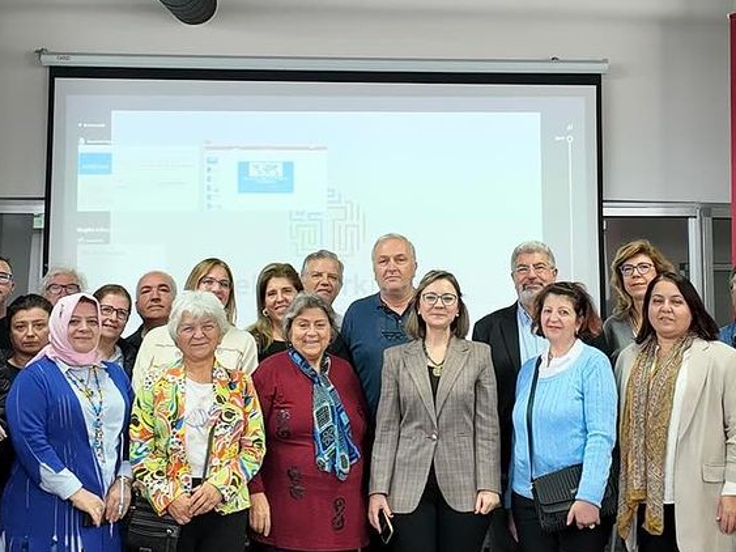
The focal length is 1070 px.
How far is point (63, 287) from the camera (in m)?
4.492
